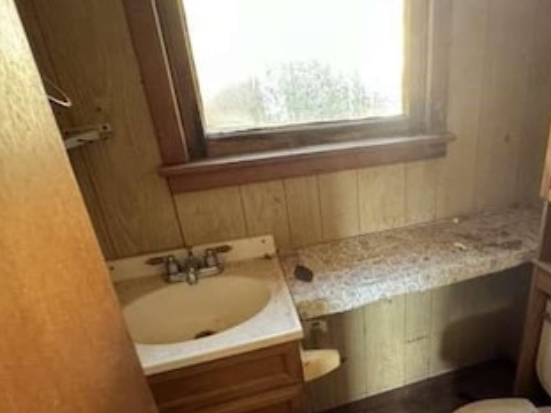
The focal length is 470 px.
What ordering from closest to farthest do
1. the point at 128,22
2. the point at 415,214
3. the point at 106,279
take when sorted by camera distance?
the point at 106,279
the point at 128,22
the point at 415,214

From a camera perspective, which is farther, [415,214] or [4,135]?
[415,214]

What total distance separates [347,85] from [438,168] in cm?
40

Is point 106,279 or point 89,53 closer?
point 106,279

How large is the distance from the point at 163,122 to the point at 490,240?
1.00 metres

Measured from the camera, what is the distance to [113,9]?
1183mm

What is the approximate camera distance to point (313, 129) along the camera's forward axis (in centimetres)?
137

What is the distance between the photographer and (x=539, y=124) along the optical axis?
1.44m

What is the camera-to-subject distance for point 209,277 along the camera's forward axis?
139 centimetres

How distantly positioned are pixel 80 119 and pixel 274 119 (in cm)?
47

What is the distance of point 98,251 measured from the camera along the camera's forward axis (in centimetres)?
66

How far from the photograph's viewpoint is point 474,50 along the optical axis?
4.36 ft

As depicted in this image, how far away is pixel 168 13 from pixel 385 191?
2.46ft

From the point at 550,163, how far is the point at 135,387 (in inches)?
38.8

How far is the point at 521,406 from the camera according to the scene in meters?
1.14

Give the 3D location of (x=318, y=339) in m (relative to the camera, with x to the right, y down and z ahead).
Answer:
(0.16, 0.46, 1.57)

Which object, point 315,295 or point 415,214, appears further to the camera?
point 415,214

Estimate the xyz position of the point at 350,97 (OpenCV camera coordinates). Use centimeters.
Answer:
(23, -31, 138)

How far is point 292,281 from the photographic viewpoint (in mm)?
1317

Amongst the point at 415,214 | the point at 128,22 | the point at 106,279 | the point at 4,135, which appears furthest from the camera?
the point at 415,214

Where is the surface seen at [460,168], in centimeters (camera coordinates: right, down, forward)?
(62, -13, 147)

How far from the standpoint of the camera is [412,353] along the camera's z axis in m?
1.70

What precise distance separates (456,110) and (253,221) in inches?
27.9
